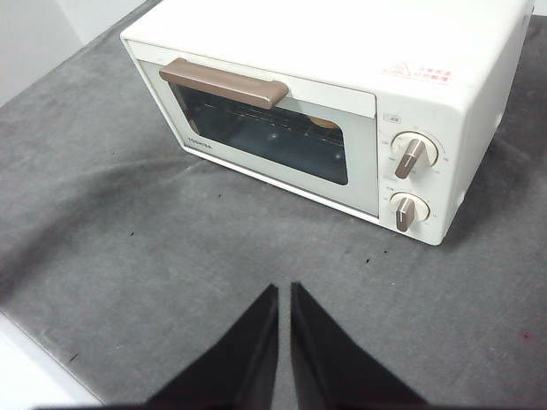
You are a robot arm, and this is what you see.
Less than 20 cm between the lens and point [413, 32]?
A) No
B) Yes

A)

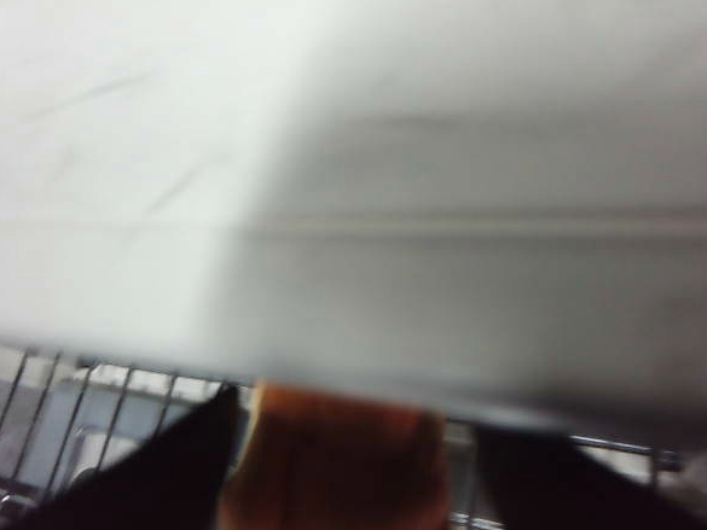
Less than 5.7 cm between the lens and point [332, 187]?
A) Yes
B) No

B)

